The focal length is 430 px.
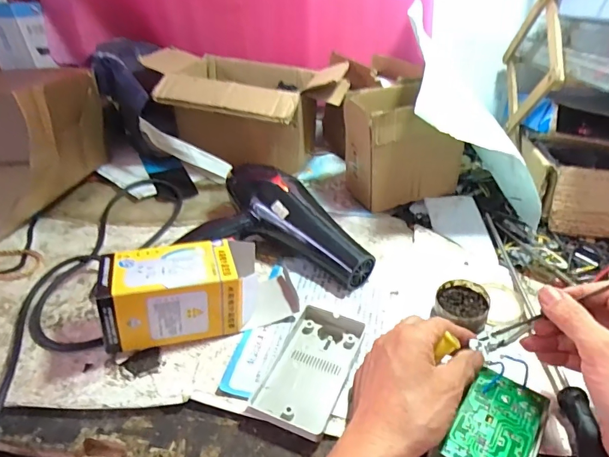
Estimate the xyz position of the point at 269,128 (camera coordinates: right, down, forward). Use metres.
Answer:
(-0.053, -0.153, 0.660)

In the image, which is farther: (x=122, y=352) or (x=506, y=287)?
(x=506, y=287)

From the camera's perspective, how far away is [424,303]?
0.465 m

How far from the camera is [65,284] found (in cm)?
48.0

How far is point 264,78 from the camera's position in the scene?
75.3cm

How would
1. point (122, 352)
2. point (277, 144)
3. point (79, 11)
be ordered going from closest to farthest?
1. point (122, 352)
2. point (277, 144)
3. point (79, 11)

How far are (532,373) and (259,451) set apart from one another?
9.99 inches

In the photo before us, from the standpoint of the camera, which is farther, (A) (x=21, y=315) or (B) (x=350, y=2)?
(B) (x=350, y=2)

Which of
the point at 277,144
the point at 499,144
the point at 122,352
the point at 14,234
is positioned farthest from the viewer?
the point at 277,144

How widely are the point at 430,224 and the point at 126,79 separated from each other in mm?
516

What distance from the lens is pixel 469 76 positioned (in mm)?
854

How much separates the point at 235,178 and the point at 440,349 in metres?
0.352

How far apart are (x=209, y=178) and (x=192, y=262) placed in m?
0.316

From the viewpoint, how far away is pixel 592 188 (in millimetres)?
524

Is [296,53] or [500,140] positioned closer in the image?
[500,140]

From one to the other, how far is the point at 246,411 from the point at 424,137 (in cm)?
40.3

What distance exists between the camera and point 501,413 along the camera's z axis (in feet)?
1.084

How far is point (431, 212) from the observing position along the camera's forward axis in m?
0.596

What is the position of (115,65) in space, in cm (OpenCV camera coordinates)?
(-29.9, -25.8, 69.8)

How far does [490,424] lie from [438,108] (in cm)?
33.9

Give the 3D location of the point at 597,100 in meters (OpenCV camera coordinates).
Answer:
(0.426, -0.186, 0.605)

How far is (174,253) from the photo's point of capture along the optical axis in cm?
42.2

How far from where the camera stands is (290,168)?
71.0cm
